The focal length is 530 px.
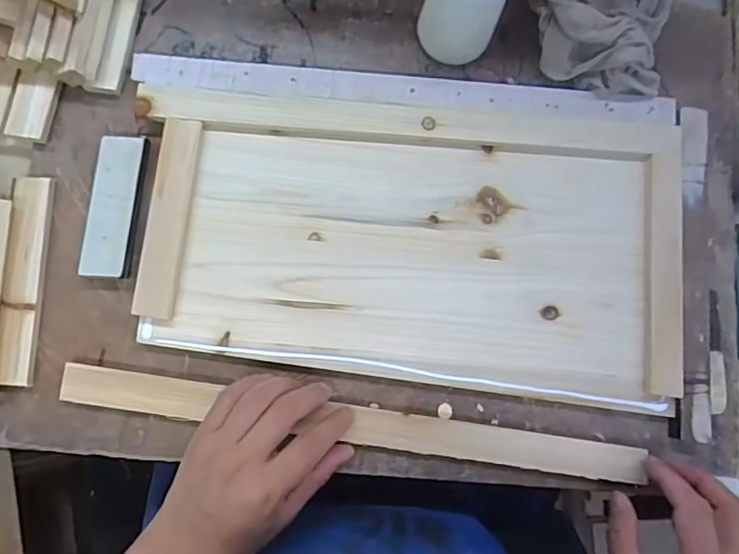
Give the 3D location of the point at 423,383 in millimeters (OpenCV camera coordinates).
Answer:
(43, 85, 421)

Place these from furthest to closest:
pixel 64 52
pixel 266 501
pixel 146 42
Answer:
pixel 146 42 > pixel 64 52 > pixel 266 501

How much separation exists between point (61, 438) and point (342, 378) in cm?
21.1

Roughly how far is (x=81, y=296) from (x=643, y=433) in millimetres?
465

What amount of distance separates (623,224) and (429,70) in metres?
0.21

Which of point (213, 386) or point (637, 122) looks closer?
point (213, 386)

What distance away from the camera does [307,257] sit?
0.42m

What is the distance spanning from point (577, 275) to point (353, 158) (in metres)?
0.20

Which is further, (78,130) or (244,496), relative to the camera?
(78,130)

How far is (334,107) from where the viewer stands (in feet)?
1.43

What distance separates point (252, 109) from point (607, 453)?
1.292ft

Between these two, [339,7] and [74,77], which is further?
[339,7]

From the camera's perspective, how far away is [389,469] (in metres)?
0.41

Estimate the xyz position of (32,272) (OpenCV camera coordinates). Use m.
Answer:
(-0.255, -0.003, 0.403)

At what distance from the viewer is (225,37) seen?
1.476ft

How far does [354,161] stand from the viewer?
0.43m

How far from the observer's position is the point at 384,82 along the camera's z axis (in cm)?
43.9

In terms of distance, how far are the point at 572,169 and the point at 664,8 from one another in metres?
0.17

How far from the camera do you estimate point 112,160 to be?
0.41m

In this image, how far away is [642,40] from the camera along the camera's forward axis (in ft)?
1.39

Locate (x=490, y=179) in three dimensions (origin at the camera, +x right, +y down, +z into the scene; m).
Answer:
(0.101, -0.082, 0.442)

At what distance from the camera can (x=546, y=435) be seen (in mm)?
412

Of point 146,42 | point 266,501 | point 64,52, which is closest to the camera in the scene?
point 266,501
